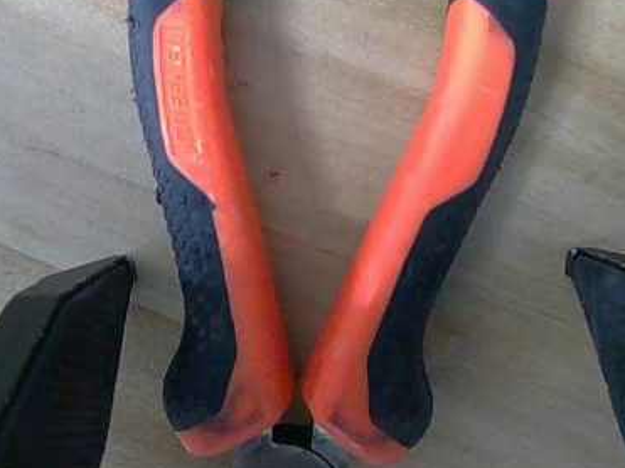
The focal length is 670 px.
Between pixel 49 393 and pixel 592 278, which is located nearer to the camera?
pixel 49 393

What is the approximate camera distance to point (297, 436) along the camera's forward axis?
3.83 inches

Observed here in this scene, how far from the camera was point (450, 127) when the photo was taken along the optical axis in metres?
0.090

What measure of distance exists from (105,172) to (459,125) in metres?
0.054

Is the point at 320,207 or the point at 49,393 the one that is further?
the point at 320,207

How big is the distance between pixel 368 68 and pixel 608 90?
0.122 ft

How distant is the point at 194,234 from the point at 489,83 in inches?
1.74

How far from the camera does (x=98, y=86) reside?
0.334 feet

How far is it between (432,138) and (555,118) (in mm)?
25

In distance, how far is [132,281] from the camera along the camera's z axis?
10.3 cm

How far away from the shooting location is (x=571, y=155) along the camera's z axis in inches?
4.10

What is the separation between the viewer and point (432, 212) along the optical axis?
91 mm

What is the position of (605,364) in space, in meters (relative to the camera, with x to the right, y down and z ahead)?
(0.039, 0.018, 0.091)

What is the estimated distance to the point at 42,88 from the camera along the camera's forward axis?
102mm

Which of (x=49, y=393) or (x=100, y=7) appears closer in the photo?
(x=49, y=393)

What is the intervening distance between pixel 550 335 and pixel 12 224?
0.288ft

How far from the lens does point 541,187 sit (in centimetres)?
10.4

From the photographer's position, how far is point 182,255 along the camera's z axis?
91 millimetres

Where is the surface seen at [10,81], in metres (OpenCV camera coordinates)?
(-0.048, -0.024, 0.102)

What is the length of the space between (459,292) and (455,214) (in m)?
0.019

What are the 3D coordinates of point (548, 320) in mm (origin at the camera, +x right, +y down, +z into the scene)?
(37, 14, 107)
